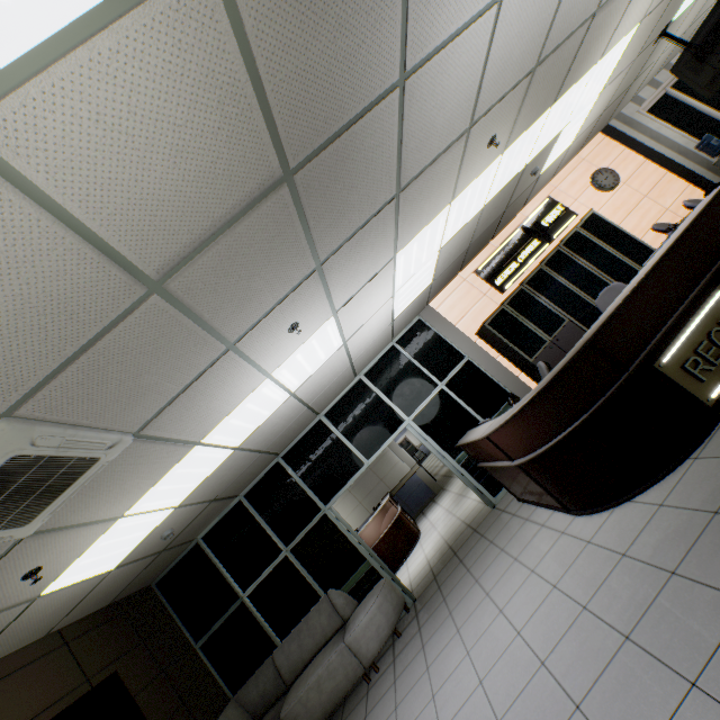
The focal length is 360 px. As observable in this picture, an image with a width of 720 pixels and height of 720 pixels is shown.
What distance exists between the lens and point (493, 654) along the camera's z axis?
3.14 metres

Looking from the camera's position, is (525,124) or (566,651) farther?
(525,124)

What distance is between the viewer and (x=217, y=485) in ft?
16.9

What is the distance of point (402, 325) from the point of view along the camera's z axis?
680 centimetres

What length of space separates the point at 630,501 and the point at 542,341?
3559 mm

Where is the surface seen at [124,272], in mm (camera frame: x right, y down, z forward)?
(-1169, -433, 1786)

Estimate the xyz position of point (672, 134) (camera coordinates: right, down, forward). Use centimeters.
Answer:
(694, -502, 801)

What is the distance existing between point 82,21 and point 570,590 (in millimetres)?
4318

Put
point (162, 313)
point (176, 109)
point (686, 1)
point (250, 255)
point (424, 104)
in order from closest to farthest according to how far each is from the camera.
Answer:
point (176, 109) → point (162, 313) → point (250, 255) → point (424, 104) → point (686, 1)

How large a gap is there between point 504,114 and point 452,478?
10.2 metres

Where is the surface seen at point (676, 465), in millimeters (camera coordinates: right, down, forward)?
(2627, 873, 2986)

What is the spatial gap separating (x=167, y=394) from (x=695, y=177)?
10693 millimetres

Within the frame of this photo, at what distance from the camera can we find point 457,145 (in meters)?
3.48

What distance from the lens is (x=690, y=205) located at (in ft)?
16.6

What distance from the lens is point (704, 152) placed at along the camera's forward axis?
24.8ft

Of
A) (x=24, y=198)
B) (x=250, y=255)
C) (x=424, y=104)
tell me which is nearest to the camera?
(x=24, y=198)

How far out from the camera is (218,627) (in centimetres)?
591

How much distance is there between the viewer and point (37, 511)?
2.46 metres

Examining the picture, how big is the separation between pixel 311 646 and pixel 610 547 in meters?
4.72

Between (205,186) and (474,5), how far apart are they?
2145 millimetres

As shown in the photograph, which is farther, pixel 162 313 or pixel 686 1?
pixel 686 1

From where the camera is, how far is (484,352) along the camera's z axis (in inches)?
270

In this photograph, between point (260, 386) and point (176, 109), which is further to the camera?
point (260, 386)
